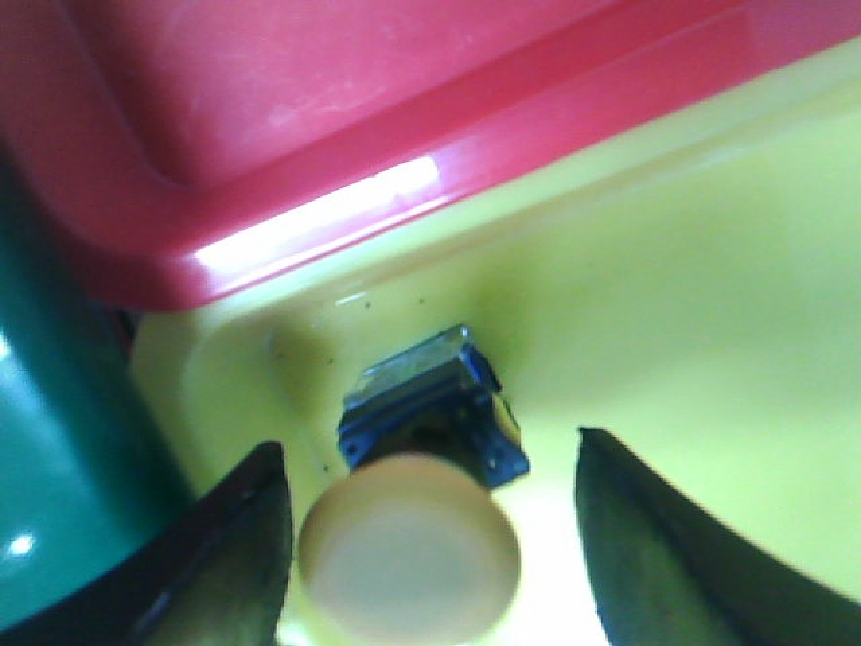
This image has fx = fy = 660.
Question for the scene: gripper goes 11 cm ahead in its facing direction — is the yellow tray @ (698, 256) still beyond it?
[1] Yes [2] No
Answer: [2]
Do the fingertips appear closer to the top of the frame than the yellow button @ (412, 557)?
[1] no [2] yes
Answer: [2]
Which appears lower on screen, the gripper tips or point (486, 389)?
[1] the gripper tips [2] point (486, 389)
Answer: [1]
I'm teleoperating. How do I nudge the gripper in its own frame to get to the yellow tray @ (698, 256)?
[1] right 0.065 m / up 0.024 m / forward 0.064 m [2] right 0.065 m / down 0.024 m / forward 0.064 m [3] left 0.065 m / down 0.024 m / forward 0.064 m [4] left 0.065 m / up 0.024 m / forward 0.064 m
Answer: [1]
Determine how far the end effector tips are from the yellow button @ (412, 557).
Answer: 0.013 m
